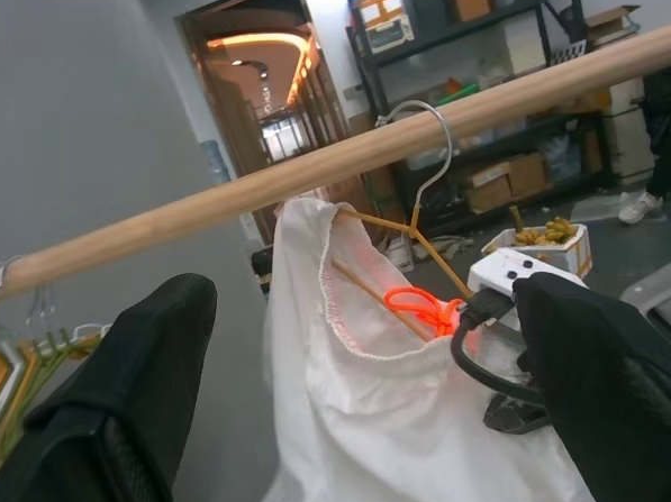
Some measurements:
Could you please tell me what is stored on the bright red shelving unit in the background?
The shelving is black; it holds boxes and assorted items.
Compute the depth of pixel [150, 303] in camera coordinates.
8.1 cm
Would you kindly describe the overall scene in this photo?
A white garment hangs partly on a hanger from a wooden rail, with two dark gripper fingers in the foreground. A bright orange cord and a white device with a black cable are near the garment. Behind them are a grey wall, a doorway with warm lighting, and dark shelves holding boxes and other items.
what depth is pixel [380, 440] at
33.7 cm
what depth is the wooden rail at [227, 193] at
29.7 cm
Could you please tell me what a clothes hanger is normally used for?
Hanging up clothes.
